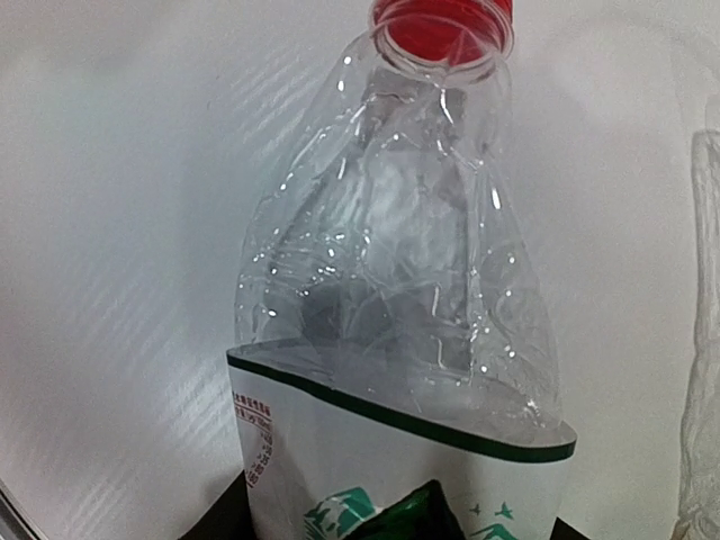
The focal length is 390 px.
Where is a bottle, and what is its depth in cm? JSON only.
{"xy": [386, 264], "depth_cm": 12.6}
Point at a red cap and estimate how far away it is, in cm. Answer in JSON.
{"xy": [431, 28], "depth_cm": 12.2}
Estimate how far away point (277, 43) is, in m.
0.123
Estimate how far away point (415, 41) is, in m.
0.123
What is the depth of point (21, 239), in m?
0.124
